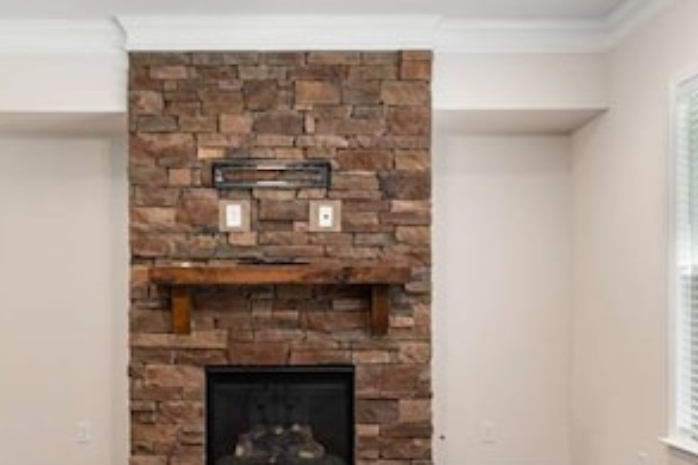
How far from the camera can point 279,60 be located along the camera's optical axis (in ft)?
14.1

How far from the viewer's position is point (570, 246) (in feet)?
16.4

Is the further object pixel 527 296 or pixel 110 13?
pixel 527 296

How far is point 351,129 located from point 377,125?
160 millimetres

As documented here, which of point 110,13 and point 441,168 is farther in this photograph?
point 441,168

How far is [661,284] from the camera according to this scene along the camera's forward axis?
3856 mm

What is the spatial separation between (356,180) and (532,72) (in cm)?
126

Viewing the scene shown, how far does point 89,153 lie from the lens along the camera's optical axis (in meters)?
4.71

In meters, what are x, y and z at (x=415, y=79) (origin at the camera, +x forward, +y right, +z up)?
(4.40, 0.37, 0.89)

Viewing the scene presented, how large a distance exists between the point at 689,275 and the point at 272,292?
221 centimetres

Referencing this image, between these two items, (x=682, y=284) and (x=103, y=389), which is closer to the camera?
(x=682, y=284)

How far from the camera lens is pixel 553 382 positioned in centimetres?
489

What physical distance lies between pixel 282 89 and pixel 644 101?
2010mm

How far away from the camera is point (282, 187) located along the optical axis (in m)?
4.23

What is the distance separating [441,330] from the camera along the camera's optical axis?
486 centimetres

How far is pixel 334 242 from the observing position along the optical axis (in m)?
4.26

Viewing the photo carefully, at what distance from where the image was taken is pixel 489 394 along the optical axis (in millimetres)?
4839

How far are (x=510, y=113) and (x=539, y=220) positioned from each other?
83cm

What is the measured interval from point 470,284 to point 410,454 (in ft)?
4.27

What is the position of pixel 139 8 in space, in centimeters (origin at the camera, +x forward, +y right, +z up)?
(404, -120, 125)

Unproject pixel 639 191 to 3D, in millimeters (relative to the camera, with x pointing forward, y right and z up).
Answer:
(4133, 1578, 200)
